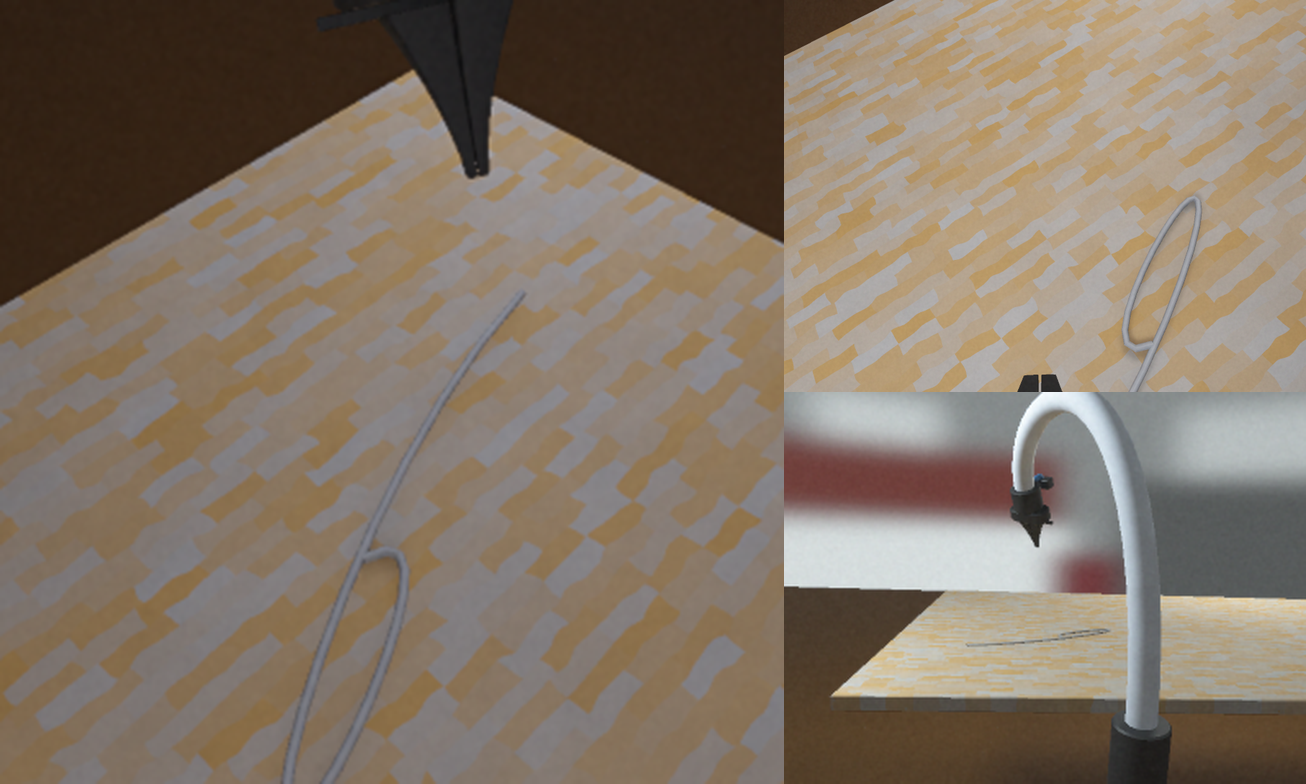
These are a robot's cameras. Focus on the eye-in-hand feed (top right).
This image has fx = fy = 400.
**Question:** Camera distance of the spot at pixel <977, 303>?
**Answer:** around 41 cm

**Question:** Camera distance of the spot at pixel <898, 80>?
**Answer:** around 59 cm

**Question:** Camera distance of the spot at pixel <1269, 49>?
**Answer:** around 53 cm

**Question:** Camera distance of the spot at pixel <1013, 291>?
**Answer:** around 41 cm

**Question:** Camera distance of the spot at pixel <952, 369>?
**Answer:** around 38 cm

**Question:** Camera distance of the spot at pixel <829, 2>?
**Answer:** around 201 cm

